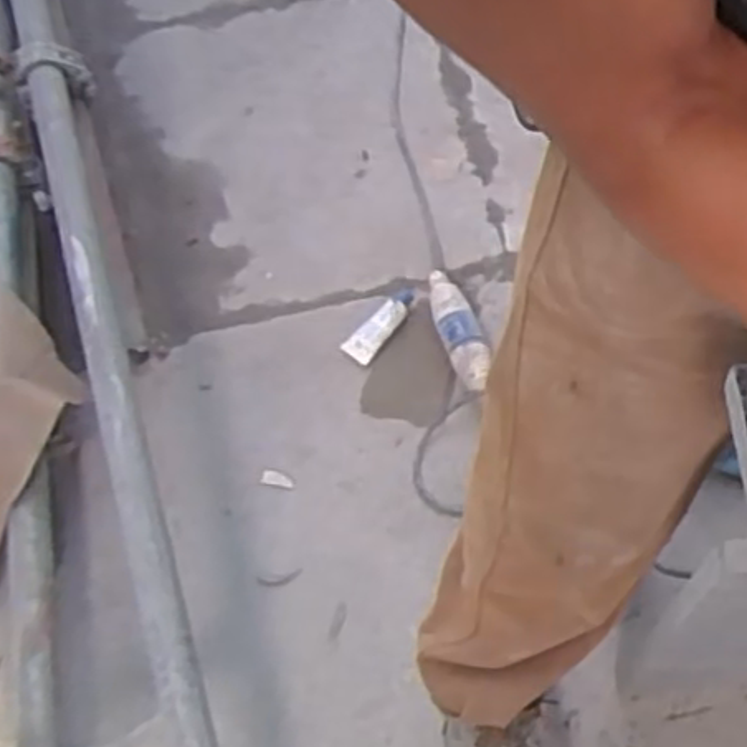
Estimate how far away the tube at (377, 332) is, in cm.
131.9
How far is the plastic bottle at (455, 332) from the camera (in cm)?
129.6
